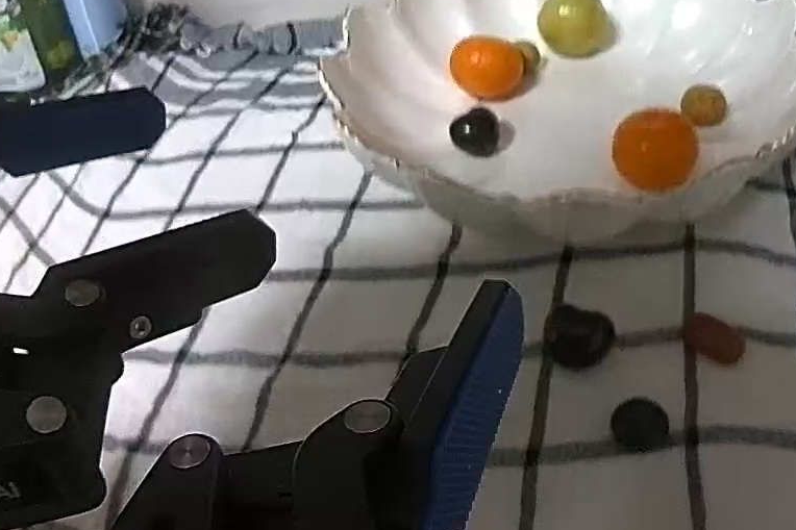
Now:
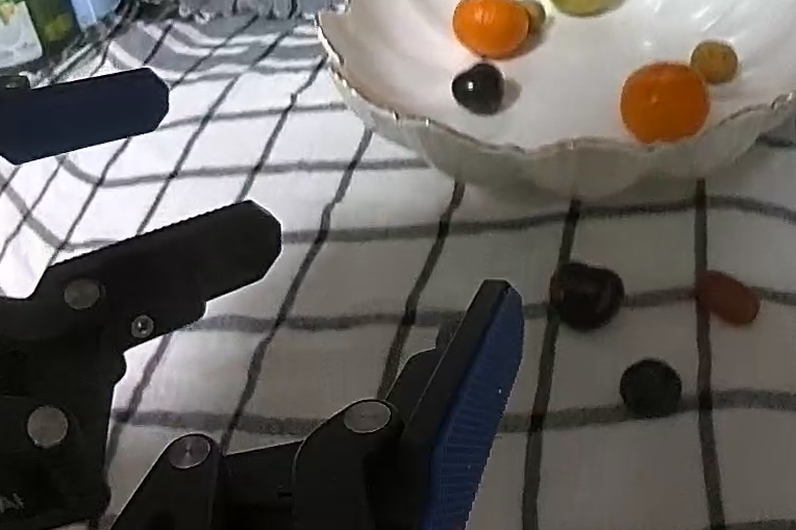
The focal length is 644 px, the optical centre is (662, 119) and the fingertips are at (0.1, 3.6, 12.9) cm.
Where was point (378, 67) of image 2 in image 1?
[376, 107]
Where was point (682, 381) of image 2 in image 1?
[670, 418]
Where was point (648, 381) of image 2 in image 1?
[637, 418]
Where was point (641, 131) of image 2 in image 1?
[632, 177]
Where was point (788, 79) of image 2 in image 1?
[773, 127]
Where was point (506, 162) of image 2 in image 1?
[502, 210]
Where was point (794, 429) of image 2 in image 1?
[776, 462]
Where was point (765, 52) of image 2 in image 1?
[752, 97]
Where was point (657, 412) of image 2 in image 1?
[647, 447]
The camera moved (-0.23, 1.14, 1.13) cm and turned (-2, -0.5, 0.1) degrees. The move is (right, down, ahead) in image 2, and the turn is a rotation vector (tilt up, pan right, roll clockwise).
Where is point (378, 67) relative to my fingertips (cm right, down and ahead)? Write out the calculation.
Same point in image 1: (376, 107)
Lens distortion: too large to triangulate
Depth by eye: about 33.4 cm
Right of the camera: about -15.8 cm
Down from the camera: about -2.9 cm
Offset = (right, down, depth) - fingertips = (-15.8, -2.9, 33.4) - (0.1, 3.6, 12.9) = (-15.9, -6.5, 20.5) cm
Would the fingertips close on that exact spot? no
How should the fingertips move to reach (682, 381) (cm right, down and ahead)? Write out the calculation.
Same point in image 1: (670, 418)
Lens distortion: too large to triangulate
Depth by eye: about 22.9 cm
Right of the camera: about 0.8 cm
Down from the camera: about 9.9 cm
Offset = (right, down, depth) - fingertips = (0.8, 9.9, 22.9) - (0.1, 3.6, 12.9) = (0.7, 6.3, 10.0) cm
Would the fingertips close on that exact spot? no
